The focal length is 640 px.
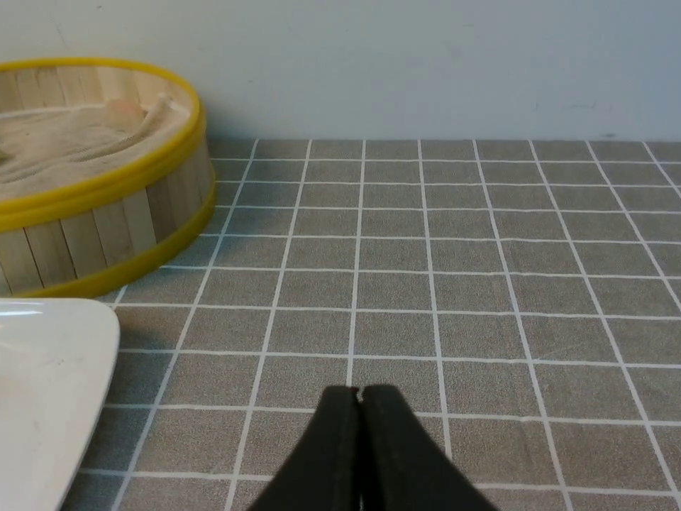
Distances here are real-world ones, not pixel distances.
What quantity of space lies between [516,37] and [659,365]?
29.3cm

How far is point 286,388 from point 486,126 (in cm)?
33.4

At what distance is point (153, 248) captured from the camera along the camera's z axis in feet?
1.338

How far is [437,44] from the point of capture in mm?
523

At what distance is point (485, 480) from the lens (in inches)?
11.03

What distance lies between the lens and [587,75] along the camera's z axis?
1.743 feet

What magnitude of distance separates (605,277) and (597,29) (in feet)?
0.724

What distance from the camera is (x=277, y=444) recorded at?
0.979 feet

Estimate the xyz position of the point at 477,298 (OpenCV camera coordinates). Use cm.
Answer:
(8.3, 2.6, 38.7)

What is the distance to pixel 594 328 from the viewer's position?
1.187 feet

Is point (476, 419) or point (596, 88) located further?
point (596, 88)

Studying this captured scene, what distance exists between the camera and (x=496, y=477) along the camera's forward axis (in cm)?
28.1

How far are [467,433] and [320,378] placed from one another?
7.9 centimetres

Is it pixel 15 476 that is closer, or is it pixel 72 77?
pixel 15 476

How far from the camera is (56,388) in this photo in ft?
1.054

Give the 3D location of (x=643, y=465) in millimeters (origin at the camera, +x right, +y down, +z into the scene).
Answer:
(134, 93, 285)

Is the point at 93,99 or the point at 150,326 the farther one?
the point at 93,99
